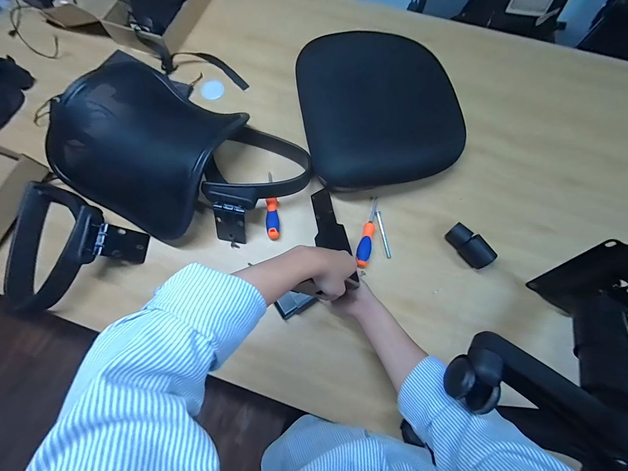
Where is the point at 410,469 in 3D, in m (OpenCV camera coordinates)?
(0.115, 0.278, 0.337)

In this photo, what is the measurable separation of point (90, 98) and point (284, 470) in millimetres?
1069

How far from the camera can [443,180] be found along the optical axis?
0.747m

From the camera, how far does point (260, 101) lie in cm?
86.0

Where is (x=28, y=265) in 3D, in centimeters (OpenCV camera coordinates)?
(-69.3, 7.4, 68.9)

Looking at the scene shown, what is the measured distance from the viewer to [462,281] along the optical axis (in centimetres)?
66.4

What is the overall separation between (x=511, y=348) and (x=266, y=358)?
1.523ft

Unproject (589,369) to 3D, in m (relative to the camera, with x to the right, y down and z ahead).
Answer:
(0.453, 0.220, 0.467)

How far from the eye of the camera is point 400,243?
2.294 ft

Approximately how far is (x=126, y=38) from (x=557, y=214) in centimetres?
135.0

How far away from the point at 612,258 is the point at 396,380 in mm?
455

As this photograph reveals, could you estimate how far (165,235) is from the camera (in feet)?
2.292

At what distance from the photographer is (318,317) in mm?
651

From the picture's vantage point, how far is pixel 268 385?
2.010ft

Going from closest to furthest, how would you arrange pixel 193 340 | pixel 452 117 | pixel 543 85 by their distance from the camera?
pixel 193 340
pixel 452 117
pixel 543 85

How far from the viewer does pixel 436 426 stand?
38.3 centimetres

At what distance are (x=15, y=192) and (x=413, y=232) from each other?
99.6cm

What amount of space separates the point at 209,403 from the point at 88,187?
1.042 m

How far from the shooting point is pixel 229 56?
0.892 metres

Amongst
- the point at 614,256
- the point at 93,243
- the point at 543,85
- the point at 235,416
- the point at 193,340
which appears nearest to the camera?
the point at 193,340

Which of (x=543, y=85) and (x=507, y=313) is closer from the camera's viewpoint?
(x=507, y=313)

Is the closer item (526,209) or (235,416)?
(526,209)

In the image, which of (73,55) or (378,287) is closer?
(378,287)
